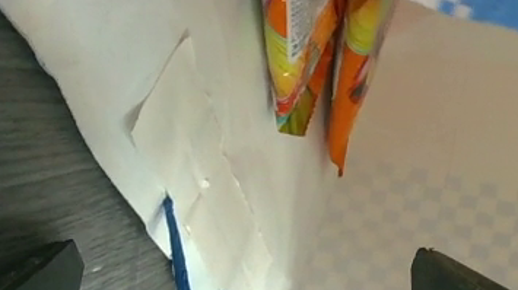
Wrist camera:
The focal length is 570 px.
Would the orange-yellow packet at (369, 3) appear on the left or right if this photo were shown unmirrored?
[A] right [B] left
A
Is the orange-yellow packet at (369, 3) less or more of a hazard to an arm working on the left side of the view than to one on the right?
[A] less [B] more
A
